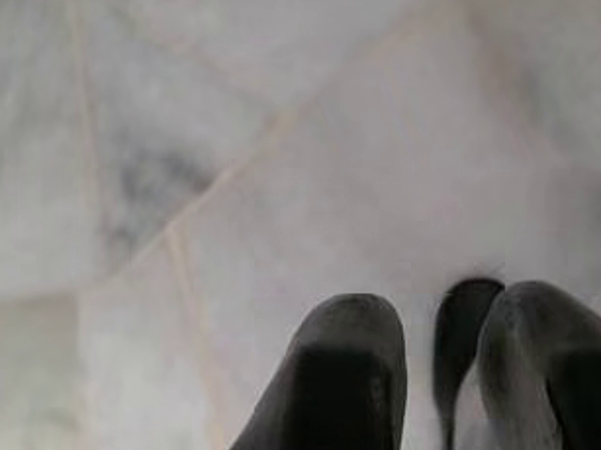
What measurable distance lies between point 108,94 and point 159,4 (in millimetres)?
85

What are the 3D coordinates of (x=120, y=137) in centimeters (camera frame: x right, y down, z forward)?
(-14.5, -7.1, 67.9)

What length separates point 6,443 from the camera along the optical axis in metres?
0.674

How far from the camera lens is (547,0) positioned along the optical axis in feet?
2.069

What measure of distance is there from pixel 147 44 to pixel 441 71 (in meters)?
0.241

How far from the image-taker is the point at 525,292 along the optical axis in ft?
0.305

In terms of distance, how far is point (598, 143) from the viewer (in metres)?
0.617

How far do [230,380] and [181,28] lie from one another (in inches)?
11.41

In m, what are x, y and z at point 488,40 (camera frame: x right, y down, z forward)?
(0.151, -0.148, 0.636)

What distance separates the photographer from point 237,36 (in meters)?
0.668

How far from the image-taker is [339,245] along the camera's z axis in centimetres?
64.2

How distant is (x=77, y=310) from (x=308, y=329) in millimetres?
617

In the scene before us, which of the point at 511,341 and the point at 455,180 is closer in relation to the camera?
the point at 511,341

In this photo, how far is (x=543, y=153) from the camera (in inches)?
24.54

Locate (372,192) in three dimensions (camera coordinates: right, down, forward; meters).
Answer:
(0.059, -0.026, 0.641)

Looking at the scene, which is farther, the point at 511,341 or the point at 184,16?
the point at 184,16

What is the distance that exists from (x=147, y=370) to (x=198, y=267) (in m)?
0.093

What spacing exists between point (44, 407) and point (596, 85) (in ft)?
1.691

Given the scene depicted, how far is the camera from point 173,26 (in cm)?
67.8

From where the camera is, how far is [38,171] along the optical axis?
0.689 metres
